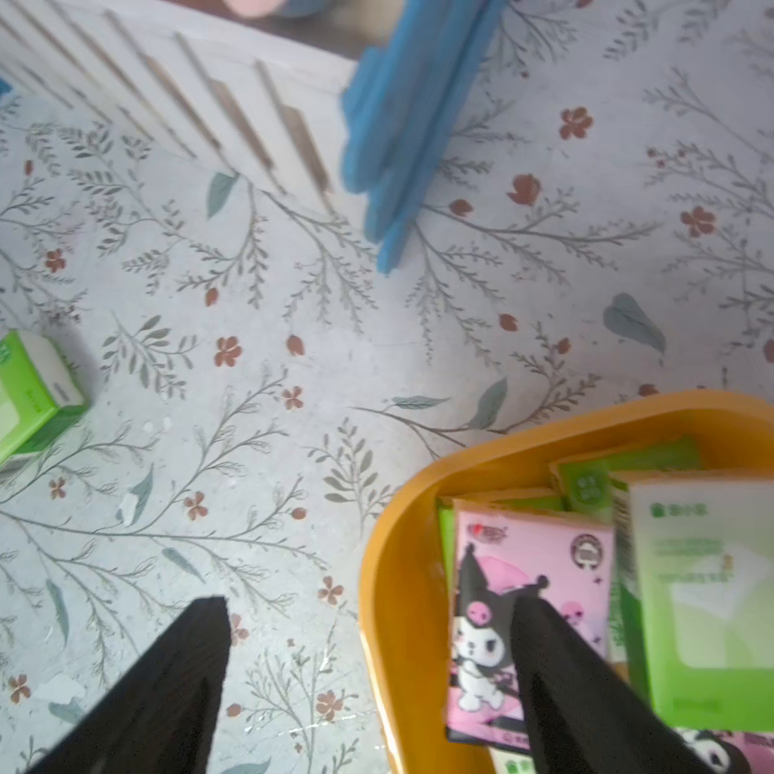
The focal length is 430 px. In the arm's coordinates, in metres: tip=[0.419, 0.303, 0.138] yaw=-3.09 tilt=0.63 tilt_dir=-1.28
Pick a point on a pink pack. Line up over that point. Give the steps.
Pink pack: pixel (522, 555)
Where the gripper would land: (402, 554)
Offset right in the picture ≈ 0.042 m
Offset up in the picture ≈ 0.003 m
Picture right, in the arm's axes = (cos(yaw), sin(yaw)) = (cos(-3.09), sin(-3.09)) = (-0.999, -0.052)
Picture up, in the arm's axes = (-sin(yaw), cos(yaw)) = (0.052, -0.999)
Move = offset right × picture right + offset up × picture up = 0.042 × (-0.999, -0.052) + 0.003 × (0.052, -0.999) = (-0.042, -0.005) m
Target = tip + move = (0.419, 0.303) + (-0.042, -0.005) = (0.377, 0.298) m
Distance to move = √((-0.042)² + (-0.005)²) = 0.042 m
Lined up before moving (within 0.02 m)? 0.042 ≥ 0.02, so no
